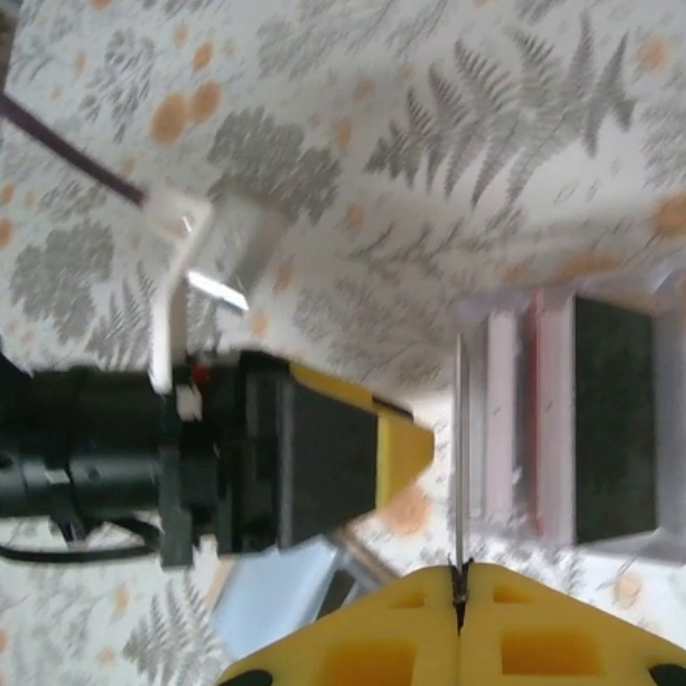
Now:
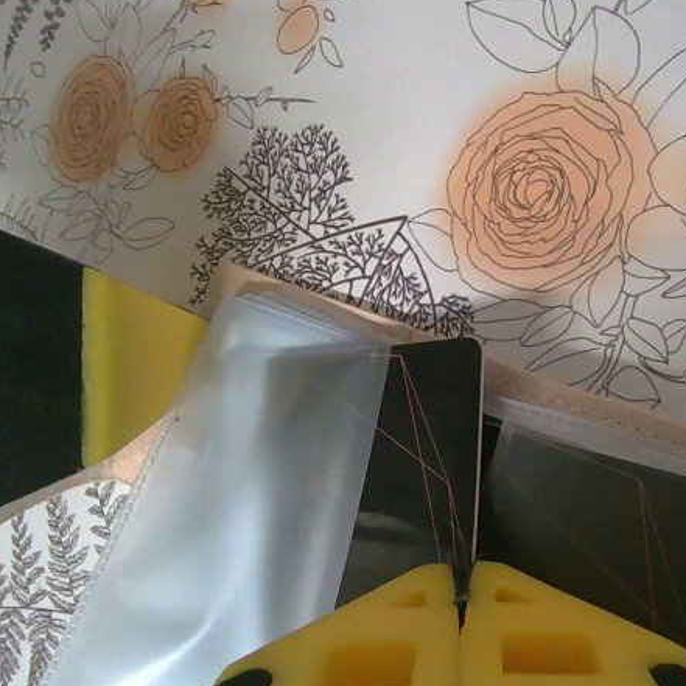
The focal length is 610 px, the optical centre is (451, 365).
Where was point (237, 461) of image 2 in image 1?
[246, 587]
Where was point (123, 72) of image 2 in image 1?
hidden
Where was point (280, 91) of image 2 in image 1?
hidden
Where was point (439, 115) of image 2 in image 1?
hidden
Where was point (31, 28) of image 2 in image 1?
hidden
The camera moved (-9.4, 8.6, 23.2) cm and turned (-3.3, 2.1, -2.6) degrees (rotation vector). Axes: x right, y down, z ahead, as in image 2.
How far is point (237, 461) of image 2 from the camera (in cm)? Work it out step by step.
Match in image 1: (246, 587)
Lens distortion: small
Without the rotation = (246, 587) rotated by (3.3, -2.1, 2.6) degrees = (216, 541)
Parallax in y = 541 − 461 = 80 px
Pixels from centre = 541 − 365 = 176 px
Depth = (focal length × move down − pixels from centre × move ahead) / parallax = (610 × 8.6 − 176 × 23.2) / 80 = (5246 − 4083.2) / 80 = 1162.8 / 80 = 14.5 cm
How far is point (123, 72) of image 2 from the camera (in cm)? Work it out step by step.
Match in image 1: hidden, so can't triangulate
Depth by eye ≈ 17.4 cm
